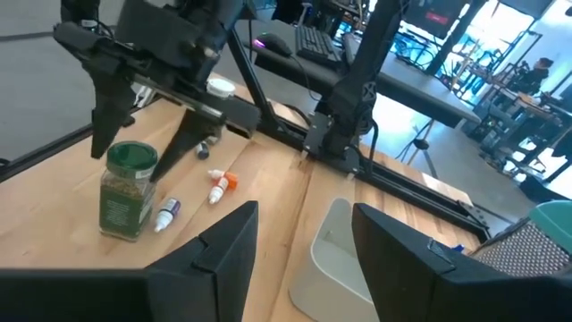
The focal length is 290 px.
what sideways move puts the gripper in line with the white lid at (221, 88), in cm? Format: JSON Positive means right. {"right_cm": -11.3}
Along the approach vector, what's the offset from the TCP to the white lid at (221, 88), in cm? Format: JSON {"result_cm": 38.9}
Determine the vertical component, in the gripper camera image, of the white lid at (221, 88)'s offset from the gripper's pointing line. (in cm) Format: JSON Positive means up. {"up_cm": 0.3}
